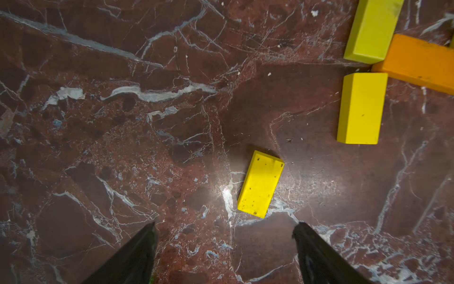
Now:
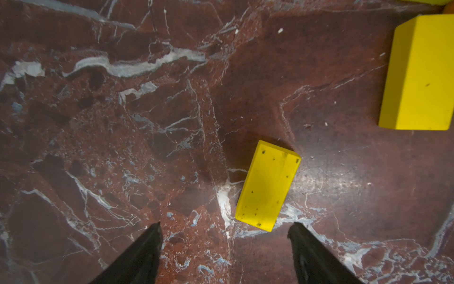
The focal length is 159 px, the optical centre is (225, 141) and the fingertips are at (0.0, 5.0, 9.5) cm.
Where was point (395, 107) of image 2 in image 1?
[345, 129]
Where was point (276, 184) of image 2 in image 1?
[267, 182]
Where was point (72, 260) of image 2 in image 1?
[94, 253]
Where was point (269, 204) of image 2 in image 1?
[262, 197]
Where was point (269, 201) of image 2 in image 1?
[262, 195]
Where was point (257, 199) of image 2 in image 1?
[254, 193]
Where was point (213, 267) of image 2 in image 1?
[218, 251]
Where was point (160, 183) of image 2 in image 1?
[177, 184]
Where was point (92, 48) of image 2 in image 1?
[127, 80]
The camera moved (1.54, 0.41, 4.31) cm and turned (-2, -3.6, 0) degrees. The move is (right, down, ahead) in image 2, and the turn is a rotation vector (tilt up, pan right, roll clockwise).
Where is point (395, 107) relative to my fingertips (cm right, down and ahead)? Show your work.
Match in image 1: (345, 129)
Lens distortion: small
Corrected for the turn = (345, 129) rotated by (2, 3.6, 0) degrees = (362, 123)
Disparity in x = 362 - 395 = -33 px
Pixels from centre = 362 - 225 = 137 px
Depth = (focal length × move right - pixels from centre × move ahead) / disparity = (159 × 1.54 - 137 × 4.31) / (-33) = (244.86 - 590.47) / (-33) = -345.61 / (-33) = 10.5 cm
Right of the camera = (x - centre x) × depth / focal length = (395 - 225) × 10.5 / 159 = 11.2 cm
Down from the camera = (y - centre y) × depth / focal length = (107 - 141) × 10.5 / 159 = -2.2 cm
From the fingertips = (right, down, depth) - fingertips = (11.2, -2.2, 10.5) - (0.0, 5.0, 9.5) = (11.2, -7.2, 1.0) cm
Between the fingers? no
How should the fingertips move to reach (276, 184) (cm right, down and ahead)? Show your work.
Match in image 1: (267, 182)
Lens distortion: small
Corrected for the turn = (267, 182) rotated by (2, 3.6, 0) degrees = (277, 177)
Disparity in y = 177 - 184 = -7 px, too small to triangulate
Depth ≈ 11.6 cm
Right of the camera ≈ 3.7 cm
Down from the camera ≈ 2.9 cm
From the fingertips = (right, down, depth) - fingertips = (3.7, 2.9, 11.6) - (0.0, 5.0, 9.5) = (3.7, -2.1, 2.1) cm
Between the fingers? no
